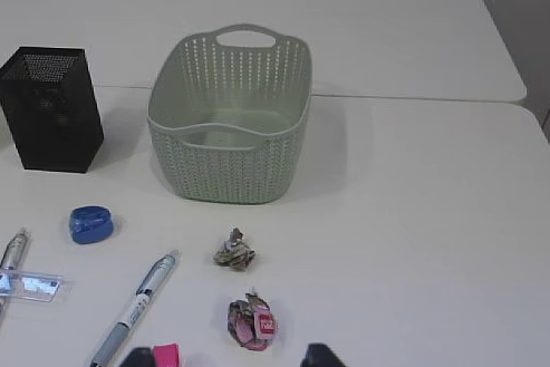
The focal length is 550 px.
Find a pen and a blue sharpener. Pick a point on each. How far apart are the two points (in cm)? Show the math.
Pen: at (164, 267), depth ≈ 48.7 cm
Blue sharpener: at (89, 222), depth ≈ 51.4 cm
Gap in the image plane ≈ 8.4 cm
Depth gap = 51.4 - 48.7 = 2.7 cm
Straight-line distance = √(gap in the image plane² + depth gap²) = √(8.4² + 2.7²) = 8.8 cm
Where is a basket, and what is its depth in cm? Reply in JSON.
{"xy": [229, 106], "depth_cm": 68.3}
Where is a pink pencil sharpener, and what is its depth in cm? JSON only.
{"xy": [164, 354], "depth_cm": 38.8}
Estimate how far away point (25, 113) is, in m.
0.559
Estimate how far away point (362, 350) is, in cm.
42.8
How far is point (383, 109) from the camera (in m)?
0.679
